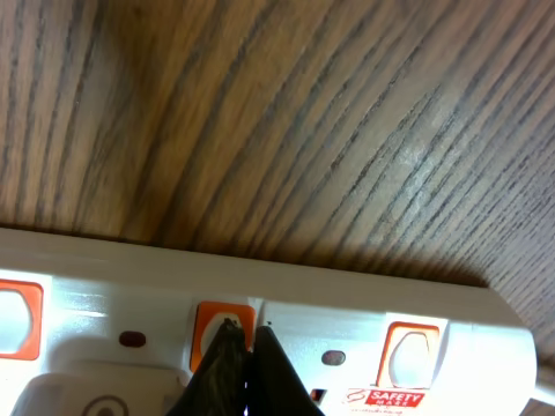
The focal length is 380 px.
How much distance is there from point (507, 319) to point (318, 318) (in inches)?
2.43

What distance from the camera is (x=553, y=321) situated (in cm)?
15.2

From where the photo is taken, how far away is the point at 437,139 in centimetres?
10.7

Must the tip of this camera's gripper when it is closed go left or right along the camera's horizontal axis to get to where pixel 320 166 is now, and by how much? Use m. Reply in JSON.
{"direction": "right", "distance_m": 0.019}

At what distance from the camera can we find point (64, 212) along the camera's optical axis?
10.5cm

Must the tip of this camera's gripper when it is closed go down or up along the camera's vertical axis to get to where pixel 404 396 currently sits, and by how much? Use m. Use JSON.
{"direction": "down", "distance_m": 0.025}

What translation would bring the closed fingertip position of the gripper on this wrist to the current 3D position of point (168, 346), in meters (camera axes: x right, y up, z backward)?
(-0.024, -0.004, -0.007)

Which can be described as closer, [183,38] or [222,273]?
[183,38]

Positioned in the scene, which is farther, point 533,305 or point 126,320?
point 533,305

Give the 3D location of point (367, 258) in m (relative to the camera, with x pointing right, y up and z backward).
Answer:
(0.029, -0.017, -0.125)

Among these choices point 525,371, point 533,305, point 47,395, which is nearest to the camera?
point 47,395

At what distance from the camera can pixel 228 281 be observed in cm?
10.6

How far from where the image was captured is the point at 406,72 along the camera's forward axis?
3.83 inches

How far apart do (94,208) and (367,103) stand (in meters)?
0.08

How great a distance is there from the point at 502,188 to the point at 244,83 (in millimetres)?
84

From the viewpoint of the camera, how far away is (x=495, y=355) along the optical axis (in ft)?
0.39

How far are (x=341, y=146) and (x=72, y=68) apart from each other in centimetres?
7.2

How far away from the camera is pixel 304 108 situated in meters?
0.10

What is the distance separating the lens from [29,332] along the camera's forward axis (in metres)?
0.09

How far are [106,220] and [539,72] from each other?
0.411 ft

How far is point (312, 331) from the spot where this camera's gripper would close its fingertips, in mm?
21

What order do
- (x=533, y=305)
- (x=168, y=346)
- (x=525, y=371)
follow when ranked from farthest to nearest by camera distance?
(x=533, y=305) → (x=525, y=371) → (x=168, y=346)

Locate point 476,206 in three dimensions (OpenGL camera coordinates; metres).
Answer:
(0.062, 0.001, -0.120)

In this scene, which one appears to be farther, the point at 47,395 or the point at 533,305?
the point at 533,305

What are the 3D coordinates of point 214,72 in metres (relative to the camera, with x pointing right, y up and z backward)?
(-0.016, 0.034, -0.092)

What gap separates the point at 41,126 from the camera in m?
0.09

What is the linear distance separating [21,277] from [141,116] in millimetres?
52
